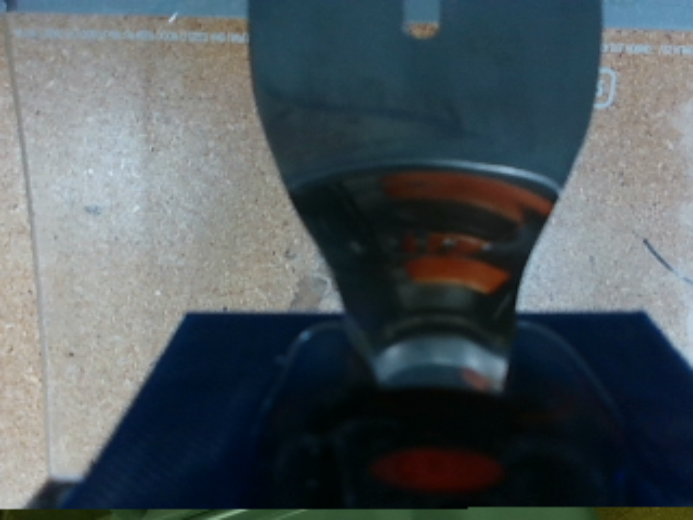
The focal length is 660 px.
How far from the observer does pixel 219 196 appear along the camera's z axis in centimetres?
25.6

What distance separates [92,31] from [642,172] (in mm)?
214

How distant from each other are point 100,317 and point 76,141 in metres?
0.069

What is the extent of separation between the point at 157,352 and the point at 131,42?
0.392 ft

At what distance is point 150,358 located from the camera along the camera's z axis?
0.881 feet

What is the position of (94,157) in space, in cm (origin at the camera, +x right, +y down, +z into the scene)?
(-10.0, -3.8, 25.2)

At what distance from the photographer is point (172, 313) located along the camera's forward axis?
26.5 centimetres

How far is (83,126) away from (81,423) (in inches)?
4.70

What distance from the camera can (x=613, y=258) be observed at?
26.6 centimetres

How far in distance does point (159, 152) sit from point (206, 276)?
0.166 feet

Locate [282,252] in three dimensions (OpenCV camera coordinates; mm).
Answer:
(-30, -2, 261)

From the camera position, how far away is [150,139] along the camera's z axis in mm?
251

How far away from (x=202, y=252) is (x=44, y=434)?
101 mm

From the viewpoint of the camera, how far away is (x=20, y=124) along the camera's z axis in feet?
0.817

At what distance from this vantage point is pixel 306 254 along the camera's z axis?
0.858 feet

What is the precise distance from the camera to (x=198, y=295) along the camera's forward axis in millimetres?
264

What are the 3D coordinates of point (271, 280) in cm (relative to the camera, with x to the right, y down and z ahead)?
(-3.4, 0.9, 26.3)

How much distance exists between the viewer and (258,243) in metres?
0.260
